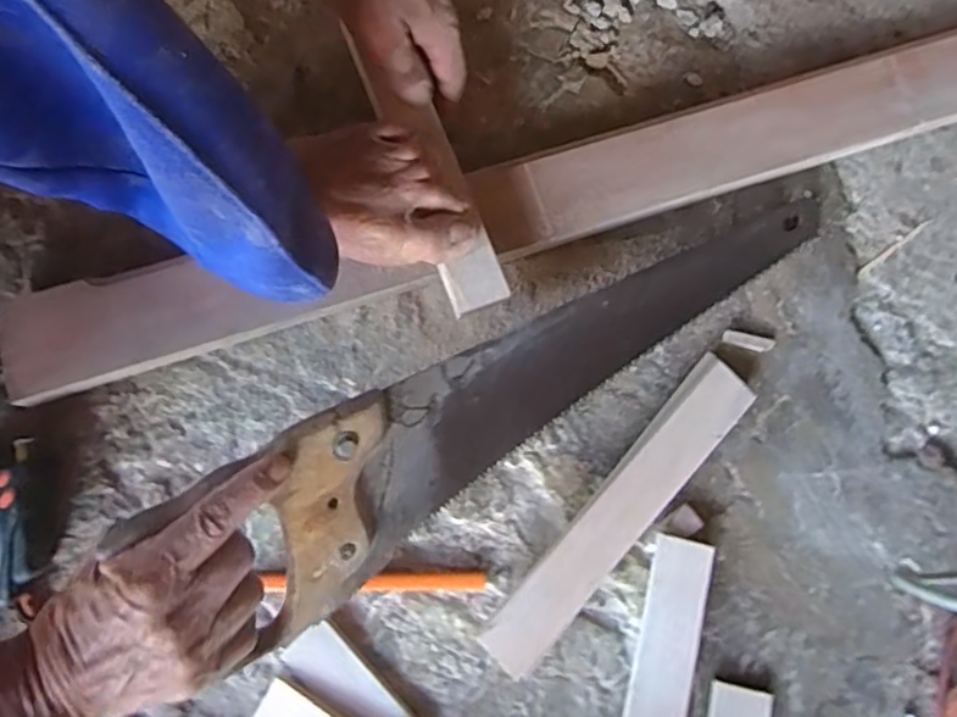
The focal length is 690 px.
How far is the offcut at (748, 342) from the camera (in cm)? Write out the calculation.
Opposite edges: (721, 337), (773, 348)
Physical span: about 3.9 cm
Span in the image = sqrt((773 - 721)^2 + (348 - 337)^2) = 53 px
Distance from the camera = focal length * physical span / span in the image = 690 * 3.9 / 53 = 50.8 cm
